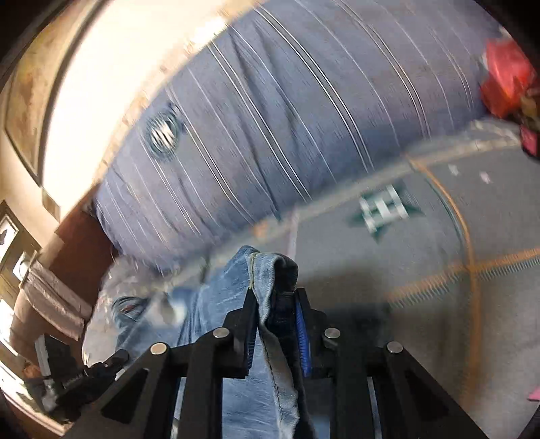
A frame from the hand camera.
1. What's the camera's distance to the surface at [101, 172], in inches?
31.5
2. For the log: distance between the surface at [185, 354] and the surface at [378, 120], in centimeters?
41.6
